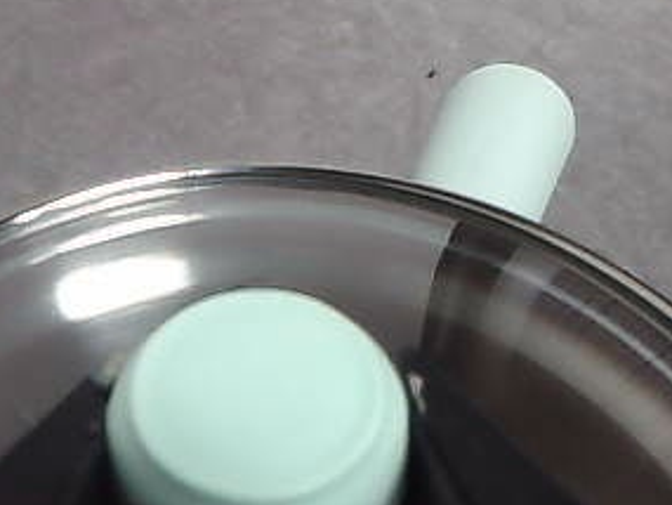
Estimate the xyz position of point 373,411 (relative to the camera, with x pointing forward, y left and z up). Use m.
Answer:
(0.110, -0.004, -0.016)

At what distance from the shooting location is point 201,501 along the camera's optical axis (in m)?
0.103

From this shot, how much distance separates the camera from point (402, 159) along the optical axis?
41.1cm

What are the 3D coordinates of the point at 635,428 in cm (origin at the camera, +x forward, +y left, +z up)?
(16.7, -4.4, -2.6)

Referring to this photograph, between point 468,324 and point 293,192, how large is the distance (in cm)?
3.9

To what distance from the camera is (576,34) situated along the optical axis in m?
0.472

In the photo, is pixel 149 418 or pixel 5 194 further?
pixel 5 194

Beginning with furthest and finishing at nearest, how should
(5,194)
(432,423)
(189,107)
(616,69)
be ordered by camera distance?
1. (616,69)
2. (189,107)
3. (5,194)
4. (432,423)

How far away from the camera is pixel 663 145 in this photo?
42.3 cm

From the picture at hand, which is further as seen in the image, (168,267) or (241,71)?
(241,71)

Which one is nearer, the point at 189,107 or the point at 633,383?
the point at 633,383

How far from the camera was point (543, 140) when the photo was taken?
0.767 ft

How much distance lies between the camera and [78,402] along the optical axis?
109 mm

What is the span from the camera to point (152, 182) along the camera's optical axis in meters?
0.188

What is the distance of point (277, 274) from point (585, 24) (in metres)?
0.335

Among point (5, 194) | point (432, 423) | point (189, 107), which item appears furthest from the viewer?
point (189, 107)

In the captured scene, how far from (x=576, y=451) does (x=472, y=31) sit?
12.95 inches

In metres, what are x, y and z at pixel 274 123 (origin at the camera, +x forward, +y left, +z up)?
(0.423, 0.024, 0.051)

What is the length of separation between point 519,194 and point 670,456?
71 millimetres

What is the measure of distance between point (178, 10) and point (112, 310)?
0.319m

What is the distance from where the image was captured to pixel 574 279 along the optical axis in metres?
0.178

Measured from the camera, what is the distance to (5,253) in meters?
0.179
